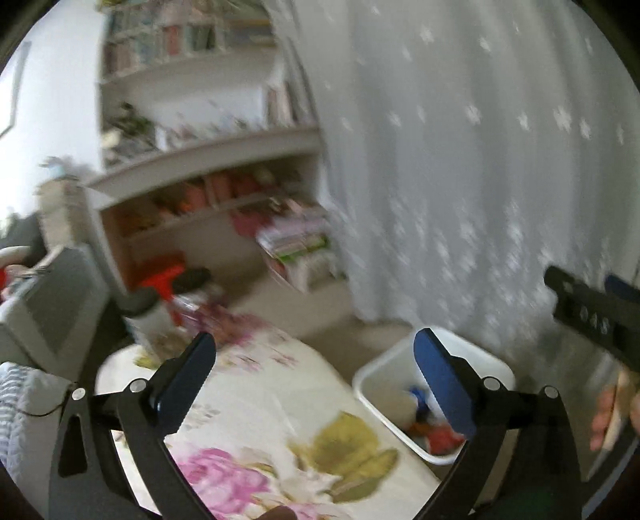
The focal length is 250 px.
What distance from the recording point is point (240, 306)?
1129 millimetres

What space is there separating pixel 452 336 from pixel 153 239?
1334 mm

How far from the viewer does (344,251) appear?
1.05 meters

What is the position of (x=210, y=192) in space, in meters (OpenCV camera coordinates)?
(-0.497, -0.344, 1.060)

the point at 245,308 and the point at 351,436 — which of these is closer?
the point at 351,436

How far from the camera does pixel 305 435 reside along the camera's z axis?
0.29 metres

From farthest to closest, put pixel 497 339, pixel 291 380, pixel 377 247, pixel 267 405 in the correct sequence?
pixel 377 247, pixel 497 339, pixel 291 380, pixel 267 405

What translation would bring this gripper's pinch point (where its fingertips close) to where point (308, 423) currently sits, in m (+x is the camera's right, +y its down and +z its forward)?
(-0.011, 0.200, 0.180)

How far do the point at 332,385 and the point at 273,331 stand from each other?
0.685ft

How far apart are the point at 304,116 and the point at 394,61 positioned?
0.66 m

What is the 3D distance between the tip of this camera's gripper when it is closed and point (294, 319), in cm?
88.1

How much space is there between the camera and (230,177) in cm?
112.1

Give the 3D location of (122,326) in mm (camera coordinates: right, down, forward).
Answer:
(-1005, 321, 962)

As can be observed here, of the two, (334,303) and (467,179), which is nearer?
(467,179)

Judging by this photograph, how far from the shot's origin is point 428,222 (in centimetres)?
54.2

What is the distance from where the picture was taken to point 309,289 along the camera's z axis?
3.782 ft

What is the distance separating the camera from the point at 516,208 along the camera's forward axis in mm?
393

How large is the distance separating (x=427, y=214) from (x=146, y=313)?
0.65m

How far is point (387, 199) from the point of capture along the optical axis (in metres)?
0.66

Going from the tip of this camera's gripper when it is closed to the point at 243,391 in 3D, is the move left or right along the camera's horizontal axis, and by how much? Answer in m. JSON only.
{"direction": "left", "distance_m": 0.125}

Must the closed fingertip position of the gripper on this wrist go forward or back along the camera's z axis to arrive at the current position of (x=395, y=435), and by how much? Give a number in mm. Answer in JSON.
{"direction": "forward", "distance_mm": 138}

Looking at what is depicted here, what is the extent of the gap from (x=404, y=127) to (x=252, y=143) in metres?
0.57

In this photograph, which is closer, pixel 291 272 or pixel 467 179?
pixel 467 179

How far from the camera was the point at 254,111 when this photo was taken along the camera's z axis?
44.85 inches

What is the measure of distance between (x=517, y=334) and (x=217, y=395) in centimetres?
62.0

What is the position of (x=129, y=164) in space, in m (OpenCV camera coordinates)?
(-0.615, -0.332, 0.595)

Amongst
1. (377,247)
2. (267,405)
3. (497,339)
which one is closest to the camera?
(267,405)
